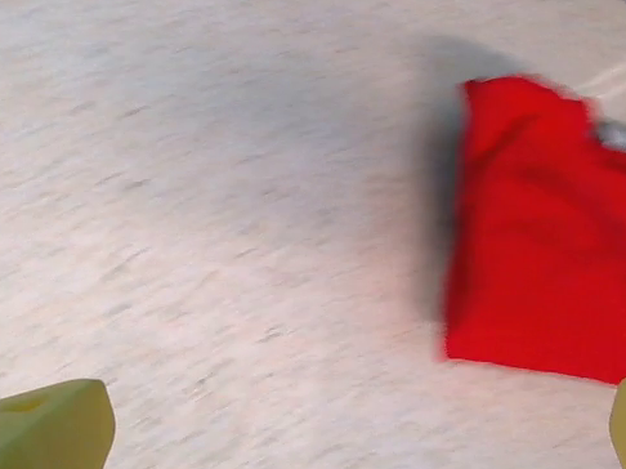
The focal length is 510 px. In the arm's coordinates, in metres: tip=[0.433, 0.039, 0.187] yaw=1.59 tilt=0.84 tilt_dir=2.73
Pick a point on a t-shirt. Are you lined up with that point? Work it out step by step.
T-shirt: pixel (584, 277)
Where the gripper would land, going straight down: (211, 383)
Offset right in the picture ~ 0.171 m
Offset up in the picture ~ 0.049 m
Picture right, in the arm's axes = (cos(yaw), sin(yaw)) = (cos(1.59), sin(1.59)) = (-0.019, 1.000)
Picture up, in the arm's axes = (-sin(yaw), cos(yaw)) = (-1.000, -0.019)
Move = offset right * picture right + offset up * picture up = 0.171 * (-0.019, 1.000) + 0.049 * (-1.000, -0.019) = (-0.052, 0.170) m
Target = tip + move = (0.433, 0.039) + (-0.052, 0.170) = (0.381, 0.209) m
Distance to move = sqrt((-0.052)**2 + 0.170**2) = 0.178 m
Lined up (within 0.02 m)? 0.178 >= 0.02, so no
